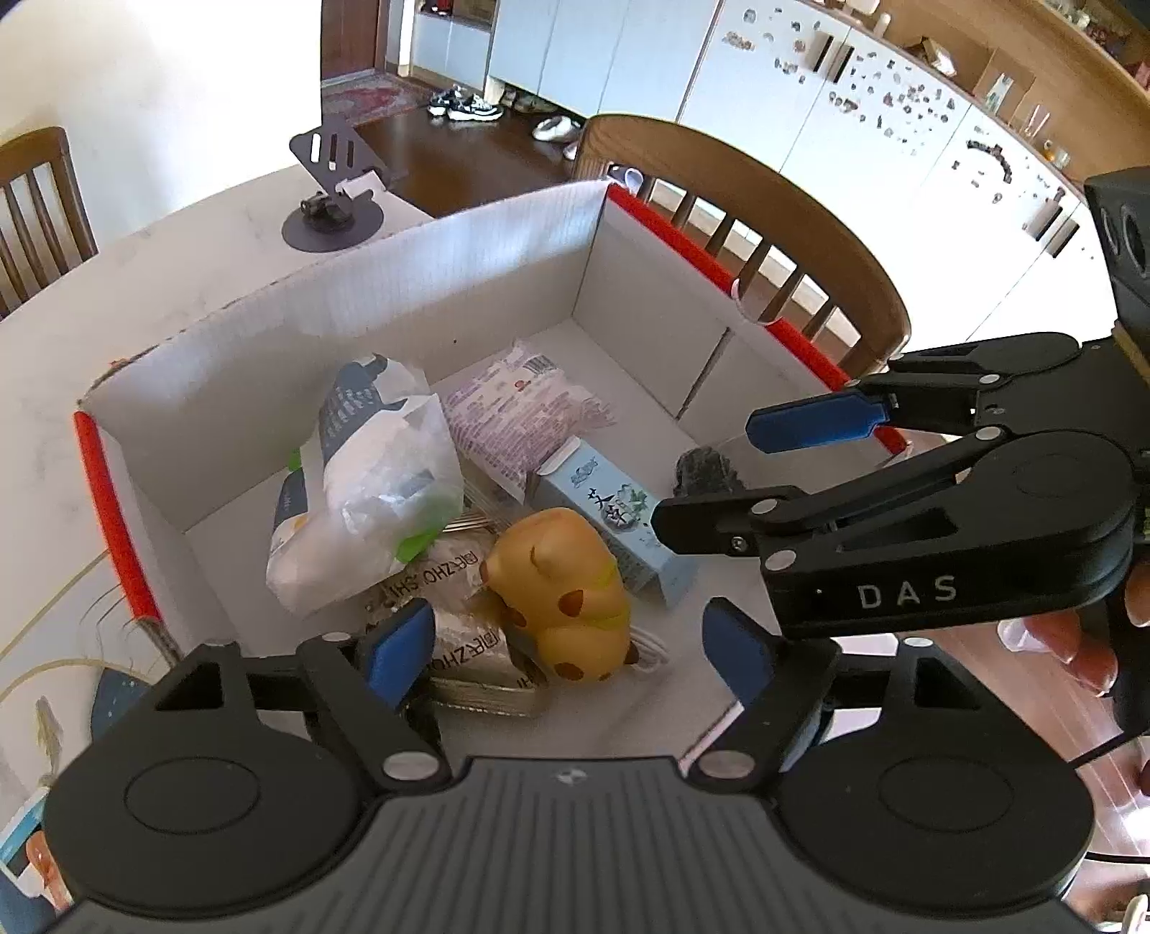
Edge to edge, the yellow spotted toy at (x=568, y=575) spans 1.8 in.
In the real scene, the open cardboard box at (x=458, y=271) and the printed grain packet at (x=458, y=626) are separated by 6.5 in, point to point.
In the real world, the longest dimension of the yellow spotted toy at (x=568, y=575) is about 2.8 in.
The distance separating the purple packet at (x=513, y=417) and the pale table at (x=144, y=286) is roughly 12.9 in.
The depth at the purple packet at (x=513, y=417) is 9.6 in.
The pale table at (x=144, y=286) lies at roughly 11.6 in from the camera.
